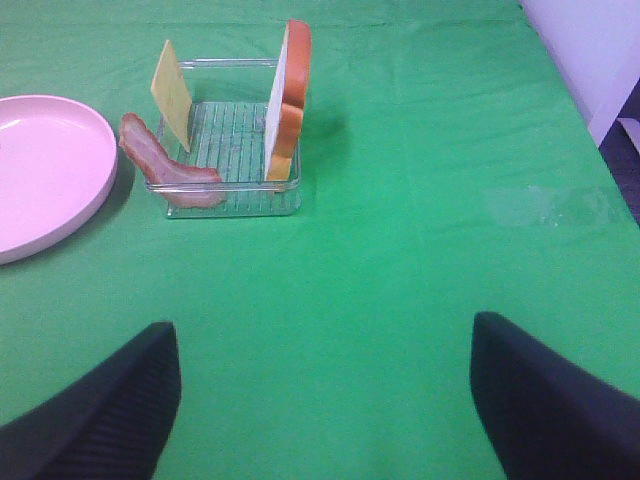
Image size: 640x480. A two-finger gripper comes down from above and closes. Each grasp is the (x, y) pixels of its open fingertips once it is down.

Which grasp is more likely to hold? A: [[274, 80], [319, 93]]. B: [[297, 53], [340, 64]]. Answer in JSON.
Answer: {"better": "A", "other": "finger_hits_object"}

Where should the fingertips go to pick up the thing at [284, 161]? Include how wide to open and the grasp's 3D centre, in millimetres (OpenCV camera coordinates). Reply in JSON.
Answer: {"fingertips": [[217, 164], [259, 217]], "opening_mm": 82, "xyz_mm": [-78, -30, 471]}

